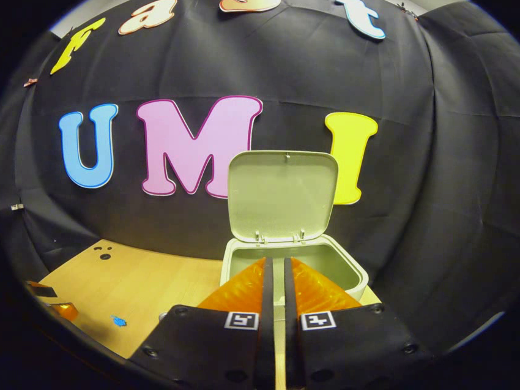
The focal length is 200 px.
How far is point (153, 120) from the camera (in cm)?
43.2
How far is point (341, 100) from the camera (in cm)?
48.2
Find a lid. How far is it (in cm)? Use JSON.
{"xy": [280, 180], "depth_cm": 33.6}
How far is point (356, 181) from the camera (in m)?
0.56
